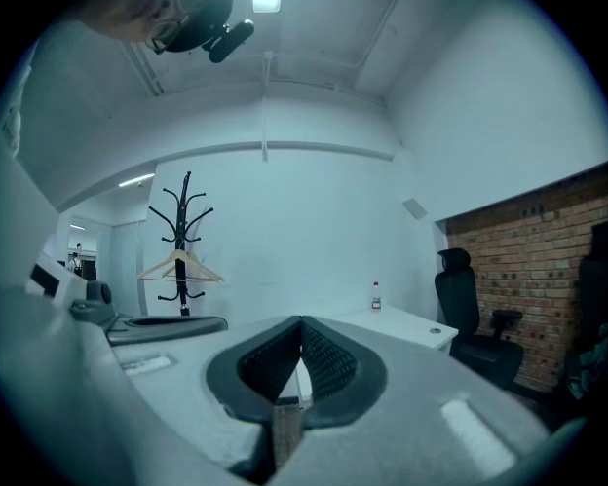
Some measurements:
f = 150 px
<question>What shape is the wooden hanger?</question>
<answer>It is roughly triangular, with sloping shoulders and a straight bar across the bottom.</answer>
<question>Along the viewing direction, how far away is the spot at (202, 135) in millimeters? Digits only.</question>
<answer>974</answer>
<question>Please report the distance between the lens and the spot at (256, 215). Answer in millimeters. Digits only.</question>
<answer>1024</answer>
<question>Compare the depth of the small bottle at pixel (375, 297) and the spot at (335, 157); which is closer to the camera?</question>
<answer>small bottle at pixel (375, 297)</answer>
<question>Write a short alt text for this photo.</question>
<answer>A fisheye view from a gripper shows an office with white walls, a coat stand, a white desk and a dark chair beside a brick wall.</answer>
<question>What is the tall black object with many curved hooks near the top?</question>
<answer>It is a coat rack.</answer>
